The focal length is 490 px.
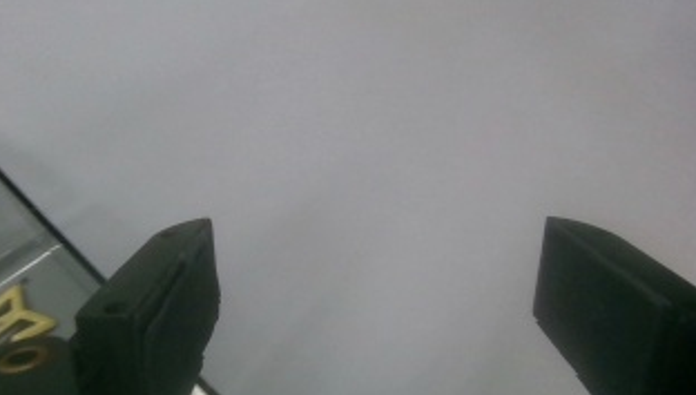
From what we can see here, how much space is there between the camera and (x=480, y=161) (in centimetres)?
23.6

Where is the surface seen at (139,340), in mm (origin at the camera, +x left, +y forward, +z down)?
(28, 63, 19)

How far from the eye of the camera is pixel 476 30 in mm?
291

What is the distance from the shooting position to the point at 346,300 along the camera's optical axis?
184 mm

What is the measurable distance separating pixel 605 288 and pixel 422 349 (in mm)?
111

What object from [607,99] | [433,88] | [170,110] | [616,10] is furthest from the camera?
[616,10]

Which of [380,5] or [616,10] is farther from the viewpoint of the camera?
[616,10]

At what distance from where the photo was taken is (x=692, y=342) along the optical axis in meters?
0.065

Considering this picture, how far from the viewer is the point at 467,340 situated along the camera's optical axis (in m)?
0.185

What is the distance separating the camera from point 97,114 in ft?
0.671

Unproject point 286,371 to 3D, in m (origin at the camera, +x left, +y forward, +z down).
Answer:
(0.021, 0.165, 0.060)

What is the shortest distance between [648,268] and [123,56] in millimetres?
226

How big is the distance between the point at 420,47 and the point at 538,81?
69mm

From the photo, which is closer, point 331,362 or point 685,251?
point 331,362

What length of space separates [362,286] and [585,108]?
0.569 ft

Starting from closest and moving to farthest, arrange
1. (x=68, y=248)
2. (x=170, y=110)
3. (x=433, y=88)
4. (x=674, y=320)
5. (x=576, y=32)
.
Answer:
(x=674, y=320) → (x=68, y=248) → (x=170, y=110) → (x=433, y=88) → (x=576, y=32)

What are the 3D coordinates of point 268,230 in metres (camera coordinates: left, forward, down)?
(0.032, 0.192, 0.013)

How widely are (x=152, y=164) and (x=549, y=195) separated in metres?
0.181

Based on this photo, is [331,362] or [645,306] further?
[331,362]

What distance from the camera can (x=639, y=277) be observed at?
0.073 m

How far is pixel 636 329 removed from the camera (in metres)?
0.071

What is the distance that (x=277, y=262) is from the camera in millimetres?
186

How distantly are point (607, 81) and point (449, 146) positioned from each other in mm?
124
